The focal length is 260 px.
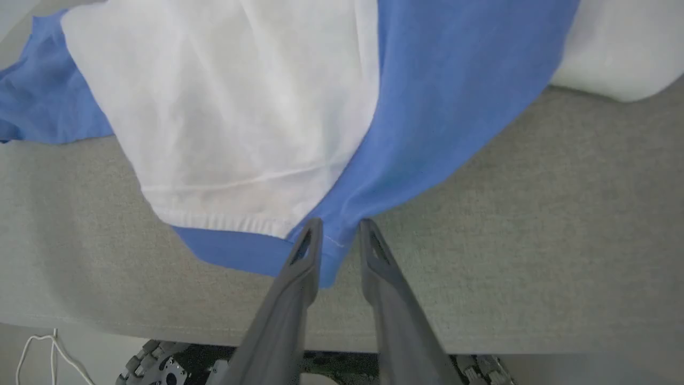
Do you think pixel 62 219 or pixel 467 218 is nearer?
pixel 467 218

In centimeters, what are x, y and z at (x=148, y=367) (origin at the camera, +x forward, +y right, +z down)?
(37.7, -28.1, 25.8)

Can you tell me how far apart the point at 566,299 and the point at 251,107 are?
191mm

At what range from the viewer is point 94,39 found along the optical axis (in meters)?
0.149

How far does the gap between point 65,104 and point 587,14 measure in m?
0.366

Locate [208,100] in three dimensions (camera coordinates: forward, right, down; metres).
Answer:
(0.131, -0.065, -0.045)

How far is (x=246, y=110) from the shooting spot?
0.129 metres

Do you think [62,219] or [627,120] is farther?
[62,219]

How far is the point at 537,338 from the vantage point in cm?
14.5

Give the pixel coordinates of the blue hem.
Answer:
[331,251]

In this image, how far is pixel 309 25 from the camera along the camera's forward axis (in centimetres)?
11.9

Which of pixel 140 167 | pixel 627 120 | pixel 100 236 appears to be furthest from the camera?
pixel 100 236

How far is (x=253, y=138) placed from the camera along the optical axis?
0.131 meters

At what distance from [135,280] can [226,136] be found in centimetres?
16.4

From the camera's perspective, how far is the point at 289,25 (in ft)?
0.393

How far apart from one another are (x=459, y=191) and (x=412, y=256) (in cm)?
4.4

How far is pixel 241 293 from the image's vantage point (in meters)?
0.183

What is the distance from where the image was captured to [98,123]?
0.687 feet
